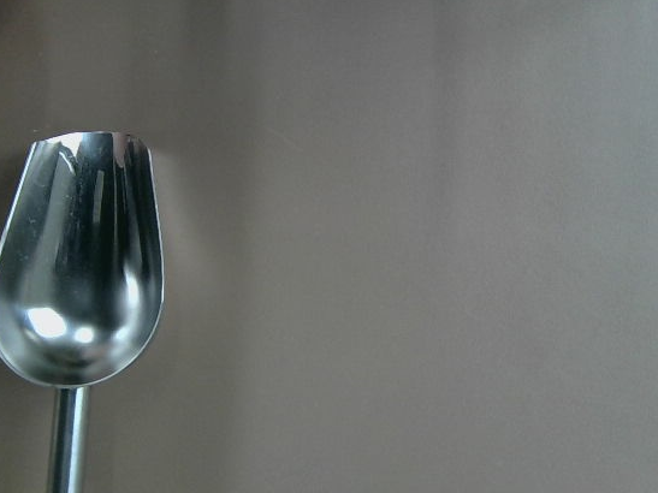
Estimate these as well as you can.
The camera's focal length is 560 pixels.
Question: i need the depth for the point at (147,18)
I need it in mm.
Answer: 332

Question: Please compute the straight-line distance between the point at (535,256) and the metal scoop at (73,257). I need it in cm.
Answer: 27.2

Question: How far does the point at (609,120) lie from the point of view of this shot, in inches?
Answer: 13.2

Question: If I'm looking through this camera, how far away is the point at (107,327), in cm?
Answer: 31.3

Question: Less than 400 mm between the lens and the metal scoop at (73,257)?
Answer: Yes.

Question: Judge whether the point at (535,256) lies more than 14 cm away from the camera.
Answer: Yes.

